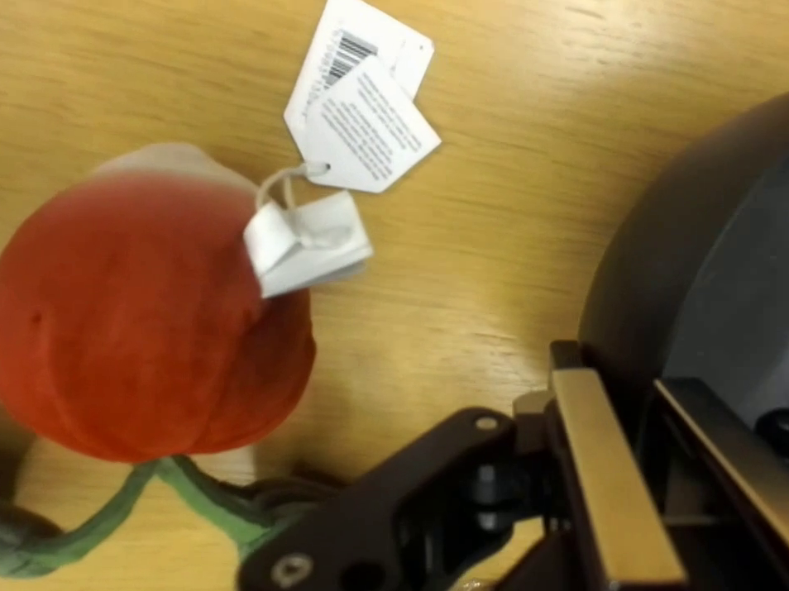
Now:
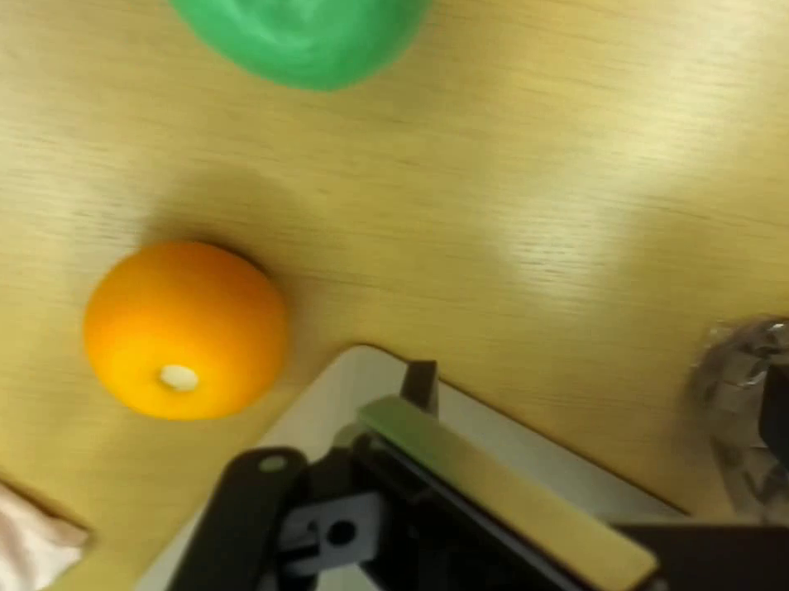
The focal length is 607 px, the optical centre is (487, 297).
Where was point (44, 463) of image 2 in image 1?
out of view
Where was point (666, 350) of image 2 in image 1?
out of view
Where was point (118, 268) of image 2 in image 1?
out of view
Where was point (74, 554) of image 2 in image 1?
out of view
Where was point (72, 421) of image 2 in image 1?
out of view
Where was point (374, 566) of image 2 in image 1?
on the gripper
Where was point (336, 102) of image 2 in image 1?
out of view
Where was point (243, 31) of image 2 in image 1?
out of view
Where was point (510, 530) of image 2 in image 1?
on the gripper
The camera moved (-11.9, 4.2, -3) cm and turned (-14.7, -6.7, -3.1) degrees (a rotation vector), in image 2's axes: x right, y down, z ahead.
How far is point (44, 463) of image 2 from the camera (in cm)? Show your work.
In image 1: out of view, so can't triangulate
Estimated depth ≈ 33.2 cm
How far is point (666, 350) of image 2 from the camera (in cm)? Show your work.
In image 1: out of view, so can't triangulate
Estimated depth ≈ 32.2 cm
